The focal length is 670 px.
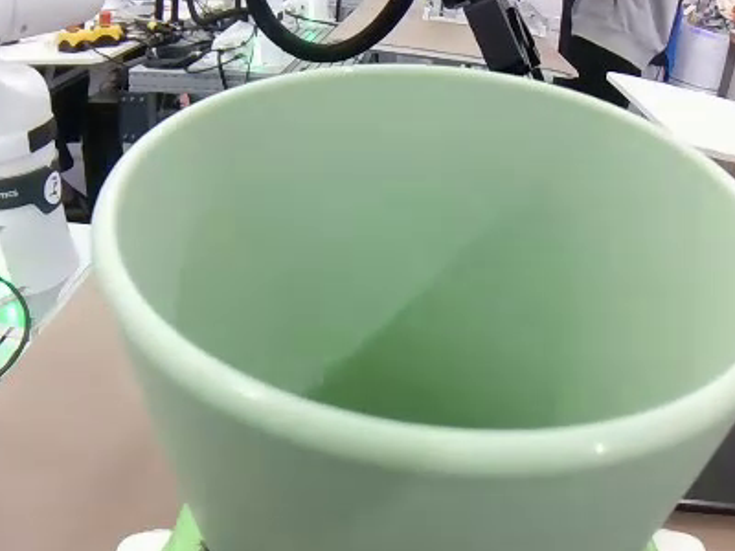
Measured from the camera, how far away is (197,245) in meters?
0.102

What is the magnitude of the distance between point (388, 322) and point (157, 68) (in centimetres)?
172.0

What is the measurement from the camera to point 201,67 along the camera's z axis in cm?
165.0

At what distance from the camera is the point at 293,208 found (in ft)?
0.379

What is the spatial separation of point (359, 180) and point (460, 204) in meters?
0.020

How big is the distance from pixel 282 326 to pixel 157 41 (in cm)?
192.6

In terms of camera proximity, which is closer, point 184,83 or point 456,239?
point 456,239

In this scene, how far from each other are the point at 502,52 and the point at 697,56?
3717mm

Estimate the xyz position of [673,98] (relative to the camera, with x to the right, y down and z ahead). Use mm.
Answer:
(707, -425, 1405)

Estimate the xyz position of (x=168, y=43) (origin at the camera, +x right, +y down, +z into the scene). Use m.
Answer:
(-0.594, -0.688, 1.830)

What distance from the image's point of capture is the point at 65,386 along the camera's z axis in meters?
0.406

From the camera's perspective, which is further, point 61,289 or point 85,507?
point 61,289

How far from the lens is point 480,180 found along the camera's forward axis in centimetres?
12.0

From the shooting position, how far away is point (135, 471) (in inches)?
13.90

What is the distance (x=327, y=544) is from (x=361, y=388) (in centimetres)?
8.3

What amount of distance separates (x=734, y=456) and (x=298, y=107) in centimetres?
41.2

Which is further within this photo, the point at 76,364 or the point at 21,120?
the point at 21,120

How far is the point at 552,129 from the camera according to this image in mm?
111

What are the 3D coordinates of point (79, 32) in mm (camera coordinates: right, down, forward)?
(-800, -677, 1642)

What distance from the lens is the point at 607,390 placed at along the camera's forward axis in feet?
0.380

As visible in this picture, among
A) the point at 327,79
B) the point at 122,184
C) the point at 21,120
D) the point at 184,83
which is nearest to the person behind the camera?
the point at 122,184

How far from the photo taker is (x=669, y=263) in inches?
3.91

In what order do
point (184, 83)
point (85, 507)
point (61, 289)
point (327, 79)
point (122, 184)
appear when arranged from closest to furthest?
1. point (122, 184)
2. point (327, 79)
3. point (85, 507)
4. point (61, 289)
5. point (184, 83)
